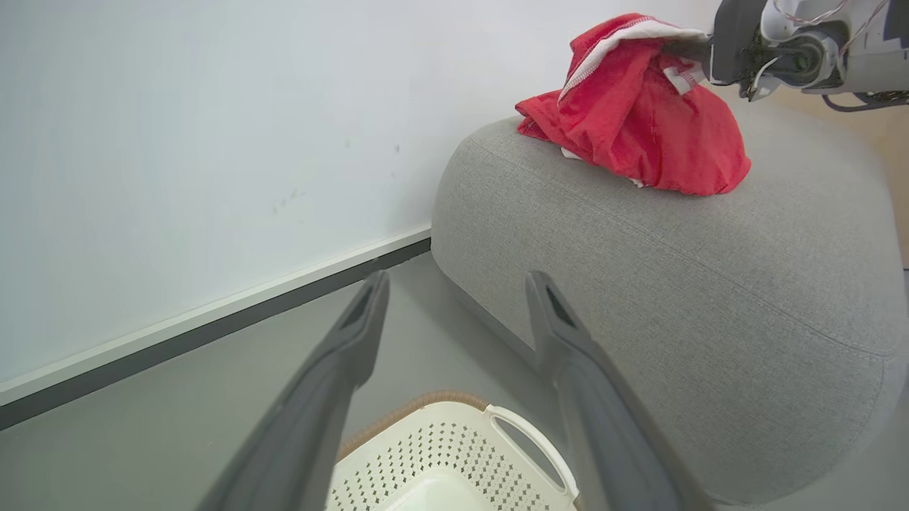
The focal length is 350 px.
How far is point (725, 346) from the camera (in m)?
0.303
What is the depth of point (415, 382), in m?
0.531
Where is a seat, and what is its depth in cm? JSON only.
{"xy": [675, 283], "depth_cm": 32.6}
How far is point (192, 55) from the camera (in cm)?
34.4
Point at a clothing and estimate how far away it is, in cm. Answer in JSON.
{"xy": [639, 134], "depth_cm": 34.9}
